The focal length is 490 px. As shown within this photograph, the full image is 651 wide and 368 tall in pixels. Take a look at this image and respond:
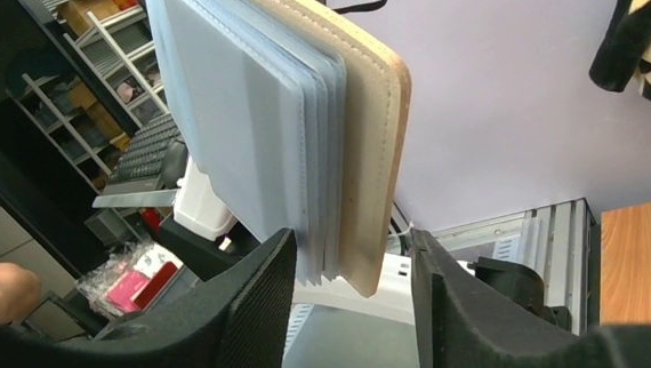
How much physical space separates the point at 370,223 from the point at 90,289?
3819mm

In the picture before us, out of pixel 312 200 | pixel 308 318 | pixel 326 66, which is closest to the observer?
pixel 326 66

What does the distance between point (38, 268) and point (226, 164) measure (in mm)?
4191

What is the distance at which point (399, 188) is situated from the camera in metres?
0.82

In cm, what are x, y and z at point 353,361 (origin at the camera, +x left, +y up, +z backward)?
(-4.1, -25.2, -70.1)

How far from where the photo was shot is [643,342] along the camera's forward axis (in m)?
0.03

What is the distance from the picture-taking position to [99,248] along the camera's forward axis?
4.12 meters

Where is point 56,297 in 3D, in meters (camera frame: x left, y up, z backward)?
(1.838, -0.780, -3.569)

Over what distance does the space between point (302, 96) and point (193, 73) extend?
0.07m

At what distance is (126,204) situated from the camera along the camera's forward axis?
731 millimetres

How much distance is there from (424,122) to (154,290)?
3.22 metres

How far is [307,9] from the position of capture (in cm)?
12.1

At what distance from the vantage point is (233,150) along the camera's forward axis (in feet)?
0.58

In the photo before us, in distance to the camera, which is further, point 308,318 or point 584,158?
point 308,318

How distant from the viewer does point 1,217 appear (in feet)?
11.96

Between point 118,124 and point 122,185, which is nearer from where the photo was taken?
point 122,185

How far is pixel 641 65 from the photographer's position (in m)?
0.48

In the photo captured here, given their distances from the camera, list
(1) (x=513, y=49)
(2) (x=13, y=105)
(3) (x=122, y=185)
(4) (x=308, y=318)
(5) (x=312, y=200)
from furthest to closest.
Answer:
(2) (x=13, y=105)
(4) (x=308, y=318)
(3) (x=122, y=185)
(1) (x=513, y=49)
(5) (x=312, y=200)

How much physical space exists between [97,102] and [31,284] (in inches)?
146.85

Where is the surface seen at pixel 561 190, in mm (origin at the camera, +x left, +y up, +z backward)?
(-348, -9, -692)

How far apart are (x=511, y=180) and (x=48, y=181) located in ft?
14.51

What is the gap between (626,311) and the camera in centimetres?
49.9

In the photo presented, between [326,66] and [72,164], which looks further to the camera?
[72,164]
